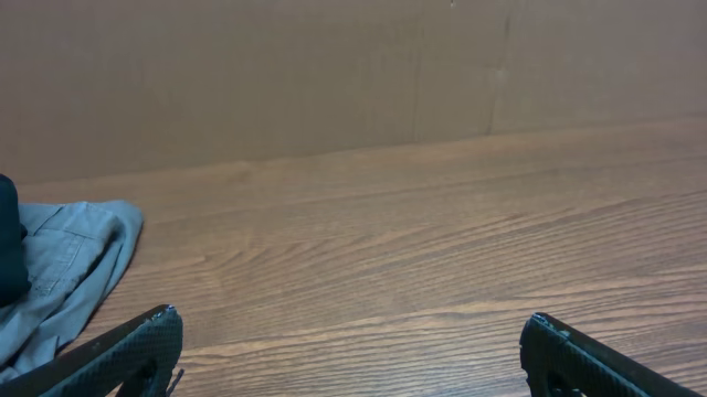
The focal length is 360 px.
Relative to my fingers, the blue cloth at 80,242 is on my left.
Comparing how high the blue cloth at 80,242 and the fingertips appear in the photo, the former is higher.
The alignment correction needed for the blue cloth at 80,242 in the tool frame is 26.3 cm left and 11.4 cm down.
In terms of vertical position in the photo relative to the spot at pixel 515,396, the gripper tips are further up.
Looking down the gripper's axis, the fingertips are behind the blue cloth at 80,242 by 21.6 cm.
